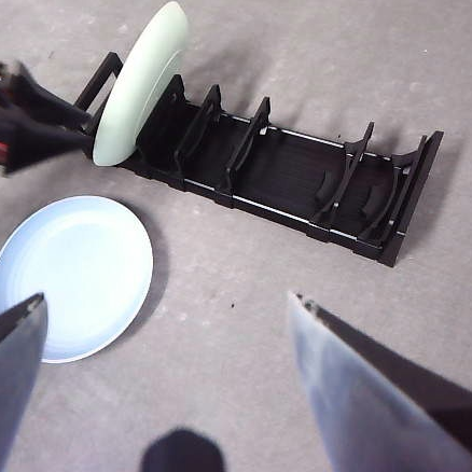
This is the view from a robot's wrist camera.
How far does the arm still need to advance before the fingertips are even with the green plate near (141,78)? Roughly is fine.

36 centimetres.

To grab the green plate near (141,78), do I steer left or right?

Left.

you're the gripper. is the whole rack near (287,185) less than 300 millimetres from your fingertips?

No.

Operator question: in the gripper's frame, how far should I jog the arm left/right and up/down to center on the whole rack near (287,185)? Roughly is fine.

Right: 13 centimetres and down: 10 centimetres.

